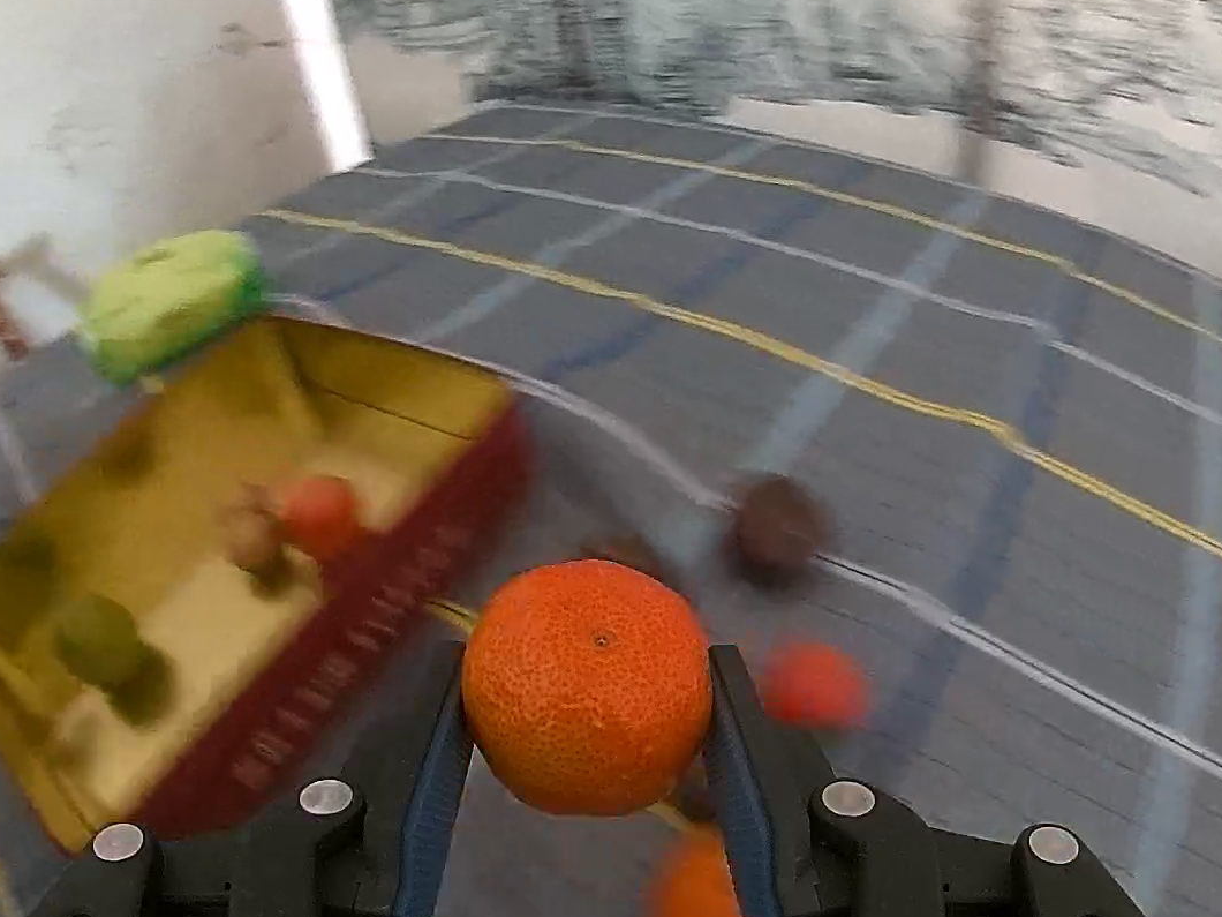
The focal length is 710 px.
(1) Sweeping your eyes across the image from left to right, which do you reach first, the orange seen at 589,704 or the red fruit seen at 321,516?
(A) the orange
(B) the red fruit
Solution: B
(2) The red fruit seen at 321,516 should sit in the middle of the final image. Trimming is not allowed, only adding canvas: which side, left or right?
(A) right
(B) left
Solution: B
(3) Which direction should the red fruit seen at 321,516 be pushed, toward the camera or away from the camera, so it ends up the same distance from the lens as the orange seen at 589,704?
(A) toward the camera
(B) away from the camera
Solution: A
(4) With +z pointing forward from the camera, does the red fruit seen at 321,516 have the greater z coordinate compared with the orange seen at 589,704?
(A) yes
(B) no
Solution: A
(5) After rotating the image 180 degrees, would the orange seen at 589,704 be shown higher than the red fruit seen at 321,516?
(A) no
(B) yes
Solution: B
